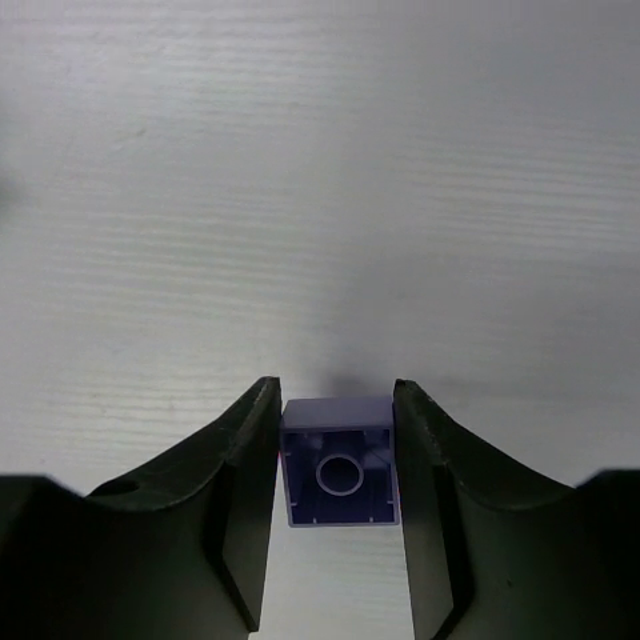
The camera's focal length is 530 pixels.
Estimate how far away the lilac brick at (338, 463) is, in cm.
14.2
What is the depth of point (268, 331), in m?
0.17
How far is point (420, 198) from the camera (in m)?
0.16
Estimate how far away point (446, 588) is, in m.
0.07
